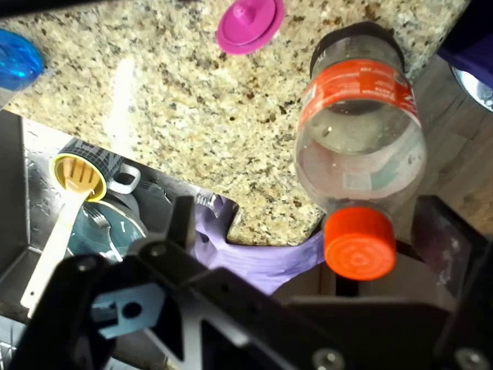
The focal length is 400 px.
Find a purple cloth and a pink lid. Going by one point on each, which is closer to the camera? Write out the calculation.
Purple cloth: at (261, 260), depth ≈ 53.1 cm
Pink lid: at (245, 22), depth ≈ 27.4 cm
Depths: 27.4 < 53.1
Closer: pink lid
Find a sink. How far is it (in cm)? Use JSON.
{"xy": [25, 177], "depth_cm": 80.6}
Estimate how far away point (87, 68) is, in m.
0.424
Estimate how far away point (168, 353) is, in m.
0.108
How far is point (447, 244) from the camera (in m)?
0.137
